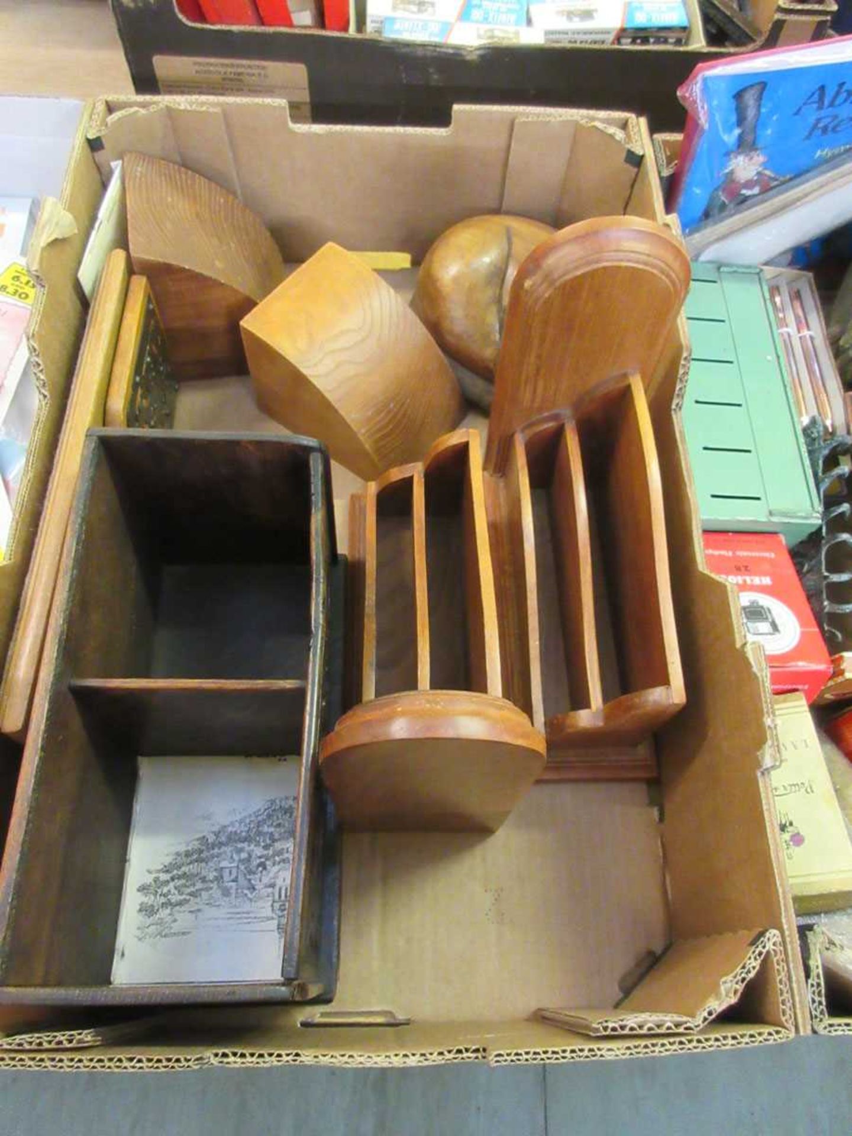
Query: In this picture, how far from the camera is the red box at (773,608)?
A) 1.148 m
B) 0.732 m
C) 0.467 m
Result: B
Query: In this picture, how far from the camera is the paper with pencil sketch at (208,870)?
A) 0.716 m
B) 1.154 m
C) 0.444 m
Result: A
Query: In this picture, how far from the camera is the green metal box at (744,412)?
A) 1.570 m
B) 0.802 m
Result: B
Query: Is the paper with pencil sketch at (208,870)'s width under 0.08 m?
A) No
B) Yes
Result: A
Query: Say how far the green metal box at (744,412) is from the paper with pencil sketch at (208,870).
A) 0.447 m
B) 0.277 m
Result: A
